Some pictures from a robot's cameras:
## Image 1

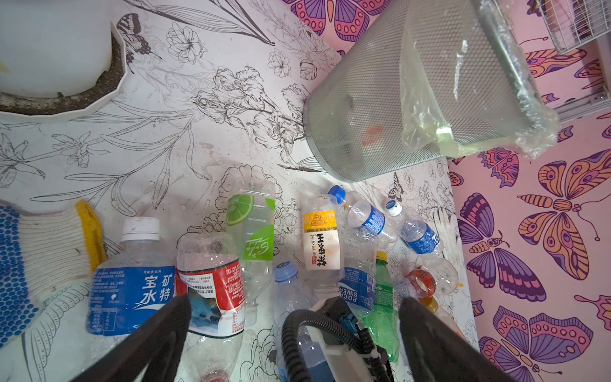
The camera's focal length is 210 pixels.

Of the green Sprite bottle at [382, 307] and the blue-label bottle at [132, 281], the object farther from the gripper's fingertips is the green Sprite bottle.
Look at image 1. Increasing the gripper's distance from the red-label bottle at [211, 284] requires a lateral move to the right.
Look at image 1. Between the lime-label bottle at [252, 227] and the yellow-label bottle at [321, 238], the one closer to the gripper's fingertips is the lime-label bottle.
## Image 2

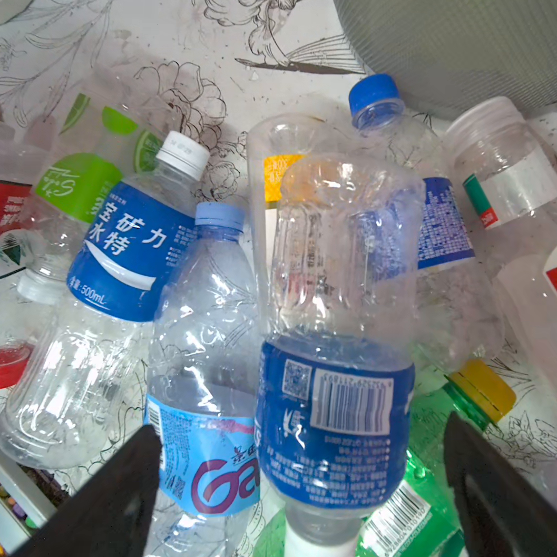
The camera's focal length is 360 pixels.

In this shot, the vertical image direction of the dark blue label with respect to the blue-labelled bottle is up.
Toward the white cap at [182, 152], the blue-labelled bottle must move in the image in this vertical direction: up.
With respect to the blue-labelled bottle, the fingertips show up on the right side of the frame.
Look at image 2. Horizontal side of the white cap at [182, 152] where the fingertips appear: right
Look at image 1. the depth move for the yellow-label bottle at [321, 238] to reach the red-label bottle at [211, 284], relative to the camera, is closer
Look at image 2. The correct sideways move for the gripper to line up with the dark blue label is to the left.
